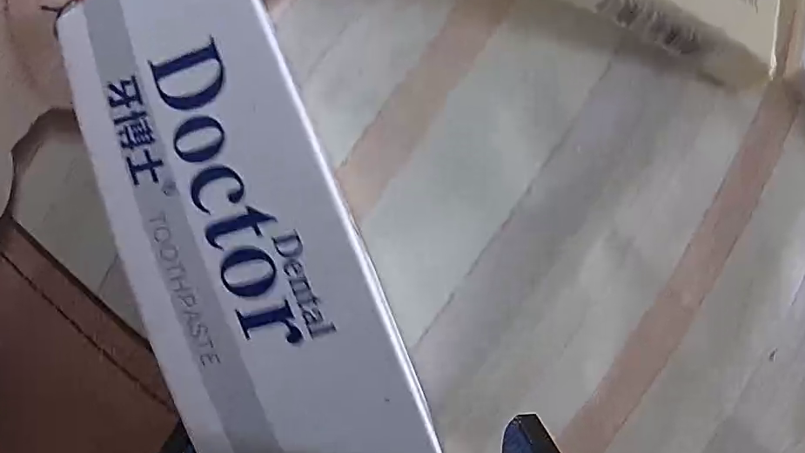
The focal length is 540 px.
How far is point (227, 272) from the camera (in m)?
0.087
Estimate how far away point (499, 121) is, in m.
0.179
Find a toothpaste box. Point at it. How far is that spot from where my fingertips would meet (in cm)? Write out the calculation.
Where the fingertips would meet: pixel (359, 432), depth ~ 12.9 cm
Toothpaste box: pixel (258, 260), depth ~ 8.7 cm
Forward = object depth - fingertip depth = 8.7 - 12.9 = -4.2 cm
Right of the fingertips ~ -1.7 cm
Down from the fingertips ~ -4.1 cm
Straight-line distance = sqrt(forward**2 + right**2 + down**2) = sqrt((-4.2)**2 + (-1.7)**2 + (-4.1)**2) = 6.1 cm
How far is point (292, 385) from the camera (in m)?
0.087
